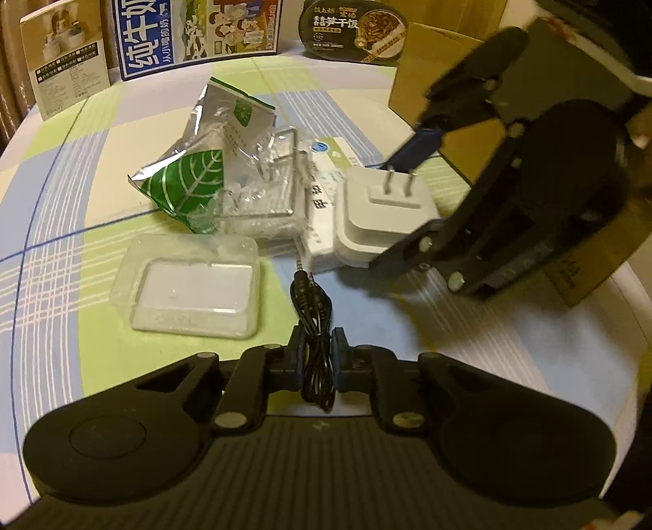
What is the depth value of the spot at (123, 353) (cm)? About 15.1 centimetres from the camera.
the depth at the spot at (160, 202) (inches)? Around 7.4 inches.
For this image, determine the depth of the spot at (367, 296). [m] 0.199 metres, roughly.
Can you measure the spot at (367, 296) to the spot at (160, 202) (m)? 0.155 metres or so.
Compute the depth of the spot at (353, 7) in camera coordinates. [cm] Depth: 39.8 centimetres.
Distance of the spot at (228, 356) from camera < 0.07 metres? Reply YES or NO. NO
